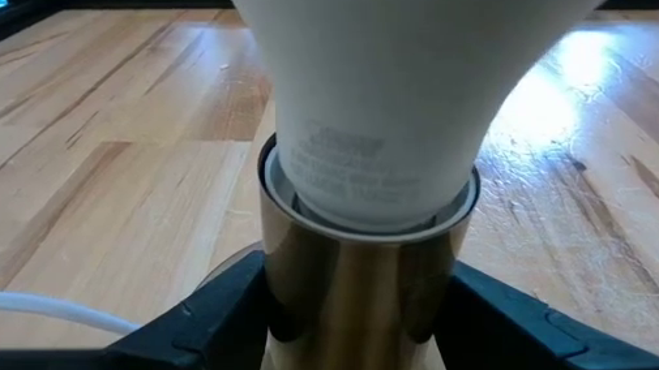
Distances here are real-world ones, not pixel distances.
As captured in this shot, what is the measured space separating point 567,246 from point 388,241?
0.14 meters

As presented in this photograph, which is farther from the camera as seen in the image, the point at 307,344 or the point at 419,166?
the point at 307,344

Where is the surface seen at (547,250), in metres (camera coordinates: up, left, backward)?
(-0.026, -0.086, -0.172)

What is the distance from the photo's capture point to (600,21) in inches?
16.45

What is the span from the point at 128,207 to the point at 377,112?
167 millimetres

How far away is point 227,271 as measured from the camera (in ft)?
0.29

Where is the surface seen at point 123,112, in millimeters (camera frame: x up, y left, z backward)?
(47, 135, -267)

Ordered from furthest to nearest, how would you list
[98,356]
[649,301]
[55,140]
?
[55,140] > [649,301] > [98,356]

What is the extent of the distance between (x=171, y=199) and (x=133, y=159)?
4.7 cm

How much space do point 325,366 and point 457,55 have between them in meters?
0.07

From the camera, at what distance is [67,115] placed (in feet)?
0.86

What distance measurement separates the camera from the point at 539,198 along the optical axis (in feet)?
0.65

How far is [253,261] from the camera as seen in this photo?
0.10 m

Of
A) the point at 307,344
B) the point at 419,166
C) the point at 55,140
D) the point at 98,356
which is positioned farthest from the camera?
the point at 55,140

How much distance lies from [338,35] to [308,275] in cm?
4.5

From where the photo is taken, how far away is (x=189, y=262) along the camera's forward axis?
0.528 feet

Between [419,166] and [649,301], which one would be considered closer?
[419,166]

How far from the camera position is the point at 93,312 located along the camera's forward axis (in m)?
0.14

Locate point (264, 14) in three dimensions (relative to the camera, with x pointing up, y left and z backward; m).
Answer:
(0.020, 0.008, -0.050)

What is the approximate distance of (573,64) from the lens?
13.09 inches

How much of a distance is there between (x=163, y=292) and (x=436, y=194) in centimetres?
11.8

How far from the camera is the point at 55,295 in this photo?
145mm
